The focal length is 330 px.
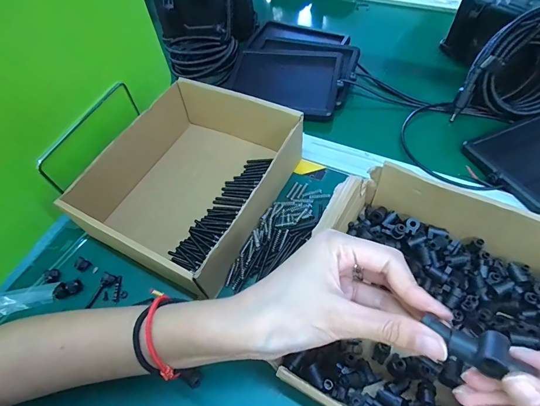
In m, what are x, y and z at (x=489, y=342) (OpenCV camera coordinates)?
(0.112, 0.071, 0.168)

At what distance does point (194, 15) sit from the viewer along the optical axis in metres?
0.57

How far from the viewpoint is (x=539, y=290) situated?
0.937 ft

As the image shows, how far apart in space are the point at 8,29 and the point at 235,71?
312mm

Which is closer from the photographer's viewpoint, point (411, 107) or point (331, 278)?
point (331, 278)

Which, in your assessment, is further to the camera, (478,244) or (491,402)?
(478,244)

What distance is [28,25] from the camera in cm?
25.7

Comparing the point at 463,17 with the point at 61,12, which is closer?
the point at 61,12

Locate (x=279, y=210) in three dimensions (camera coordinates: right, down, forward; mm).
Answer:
(10, 9, 366)

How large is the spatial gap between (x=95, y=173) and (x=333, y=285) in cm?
28.6

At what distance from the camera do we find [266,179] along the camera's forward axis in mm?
321

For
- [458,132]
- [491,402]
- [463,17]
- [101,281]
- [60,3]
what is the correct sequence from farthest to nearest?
[463,17]
[458,132]
[101,281]
[60,3]
[491,402]

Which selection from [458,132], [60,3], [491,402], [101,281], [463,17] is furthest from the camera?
[463,17]

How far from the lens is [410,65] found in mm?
1036

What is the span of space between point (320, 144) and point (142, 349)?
1.031ft

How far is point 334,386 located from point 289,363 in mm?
42

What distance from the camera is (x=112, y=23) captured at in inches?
14.71

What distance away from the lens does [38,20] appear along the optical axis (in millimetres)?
266

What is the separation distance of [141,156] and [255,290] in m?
0.27

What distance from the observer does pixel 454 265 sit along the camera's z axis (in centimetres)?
30.0

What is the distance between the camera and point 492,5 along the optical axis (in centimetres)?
45.7

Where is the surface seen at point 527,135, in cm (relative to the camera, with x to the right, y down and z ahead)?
(31.6, -8.2, 40.4)
